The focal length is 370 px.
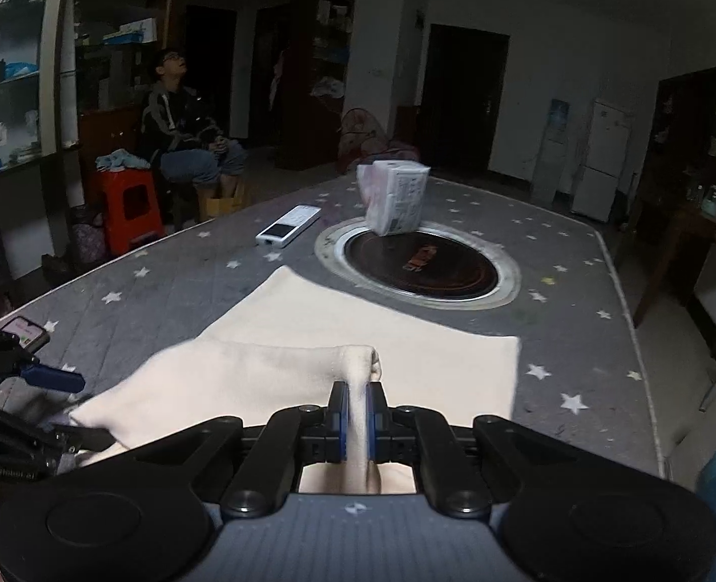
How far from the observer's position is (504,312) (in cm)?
44.0

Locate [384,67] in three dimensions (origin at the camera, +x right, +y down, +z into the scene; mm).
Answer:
(307, -2522, 3693)

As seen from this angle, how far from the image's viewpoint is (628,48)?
2915mm

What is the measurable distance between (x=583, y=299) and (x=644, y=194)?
7.166 feet

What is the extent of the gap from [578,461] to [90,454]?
0.904ft

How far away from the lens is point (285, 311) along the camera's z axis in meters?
0.376

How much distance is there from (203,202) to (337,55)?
110.39 inches

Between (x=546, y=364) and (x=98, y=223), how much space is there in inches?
79.22

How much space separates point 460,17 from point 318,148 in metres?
2.592

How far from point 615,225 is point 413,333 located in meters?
4.568

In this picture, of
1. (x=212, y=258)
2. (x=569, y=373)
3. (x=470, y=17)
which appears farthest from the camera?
(x=470, y=17)

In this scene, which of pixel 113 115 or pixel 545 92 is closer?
pixel 113 115

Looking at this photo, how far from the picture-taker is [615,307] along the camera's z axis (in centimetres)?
49.3

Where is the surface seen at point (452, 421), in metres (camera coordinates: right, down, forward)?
(0.074, 0.100, 0.271)

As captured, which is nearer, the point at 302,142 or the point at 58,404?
the point at 58,404

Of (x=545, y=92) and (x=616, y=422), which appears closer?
(x=616, y=422)

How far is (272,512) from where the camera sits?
2.12 inches

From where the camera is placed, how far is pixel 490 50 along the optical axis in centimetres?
380.5

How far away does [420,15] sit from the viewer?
3700 mm

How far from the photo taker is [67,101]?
4.038 feet

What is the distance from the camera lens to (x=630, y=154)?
11.337 ft

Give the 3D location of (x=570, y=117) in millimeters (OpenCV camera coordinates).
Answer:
(2598, -2135, 3693)

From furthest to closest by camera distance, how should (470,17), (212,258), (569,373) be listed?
(470,17)
(212,258)
(569,373)
